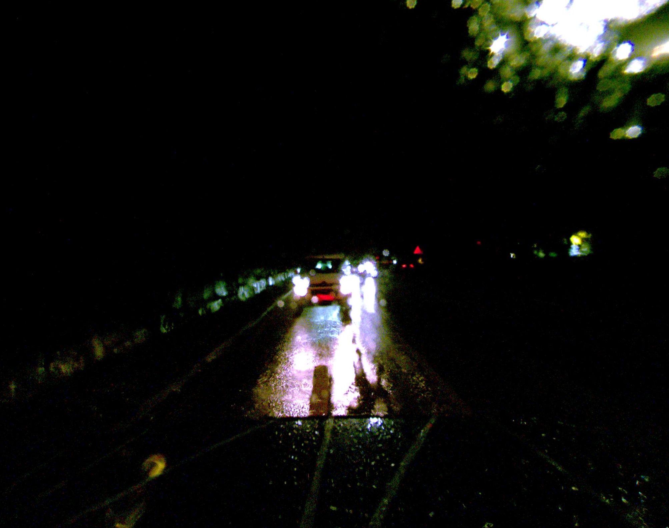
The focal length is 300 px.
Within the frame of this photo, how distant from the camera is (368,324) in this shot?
7.78m

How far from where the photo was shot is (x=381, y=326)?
7545mm

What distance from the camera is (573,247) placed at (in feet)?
226

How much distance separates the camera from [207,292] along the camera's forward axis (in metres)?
7.54

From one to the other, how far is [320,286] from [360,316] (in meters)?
1.50

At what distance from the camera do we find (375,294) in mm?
14162

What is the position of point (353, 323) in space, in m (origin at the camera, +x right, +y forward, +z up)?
(0.50, 7.90, -1.56)

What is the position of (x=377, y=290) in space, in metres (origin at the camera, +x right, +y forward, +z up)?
(2.29, 15.98, -1.38)

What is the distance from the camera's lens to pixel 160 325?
5.37 metres

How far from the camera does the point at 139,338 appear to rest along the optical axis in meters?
4.77

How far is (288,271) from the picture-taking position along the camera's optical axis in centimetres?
2266

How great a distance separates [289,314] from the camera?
9.40 metres

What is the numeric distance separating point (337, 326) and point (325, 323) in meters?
0.72

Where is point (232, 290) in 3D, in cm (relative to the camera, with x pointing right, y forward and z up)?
(-312, 929, -83)

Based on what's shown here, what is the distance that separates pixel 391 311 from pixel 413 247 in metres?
20.5

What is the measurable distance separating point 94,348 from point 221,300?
4.73m

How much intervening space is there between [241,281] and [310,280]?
8.66ft

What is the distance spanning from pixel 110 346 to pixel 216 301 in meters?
3.95
